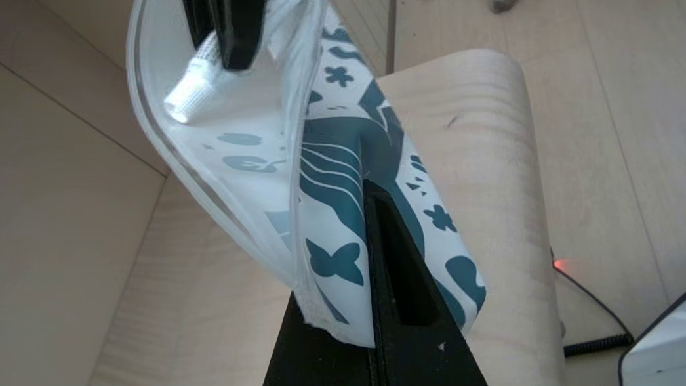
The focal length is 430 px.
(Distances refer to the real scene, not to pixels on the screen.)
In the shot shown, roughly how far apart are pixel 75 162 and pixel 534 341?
16.05 inches

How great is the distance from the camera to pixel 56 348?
0.352 m

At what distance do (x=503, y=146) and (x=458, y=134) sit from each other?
31mm

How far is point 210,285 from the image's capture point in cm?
35.0

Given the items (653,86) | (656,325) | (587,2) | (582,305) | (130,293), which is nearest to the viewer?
(130,293)

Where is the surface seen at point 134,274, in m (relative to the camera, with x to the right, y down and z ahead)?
(-0.208, 0.081, 0.413)

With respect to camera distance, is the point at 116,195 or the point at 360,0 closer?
the point at 116,195

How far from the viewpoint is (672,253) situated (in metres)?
0.897

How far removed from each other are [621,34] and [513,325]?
129.4 cm

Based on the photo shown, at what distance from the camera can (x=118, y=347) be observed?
36.9 centimetres

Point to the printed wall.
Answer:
[336,180]

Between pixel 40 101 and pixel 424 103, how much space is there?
0.343m

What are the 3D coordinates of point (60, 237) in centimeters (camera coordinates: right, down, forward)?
(-25.6, 4.0, 37.1)

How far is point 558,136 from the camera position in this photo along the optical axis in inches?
45.00

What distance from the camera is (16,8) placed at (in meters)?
0.378

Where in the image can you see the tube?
[189,95]

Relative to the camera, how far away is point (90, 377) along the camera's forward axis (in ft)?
1.205

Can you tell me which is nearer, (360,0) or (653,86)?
(653,86)

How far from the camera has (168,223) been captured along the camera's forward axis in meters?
0.428
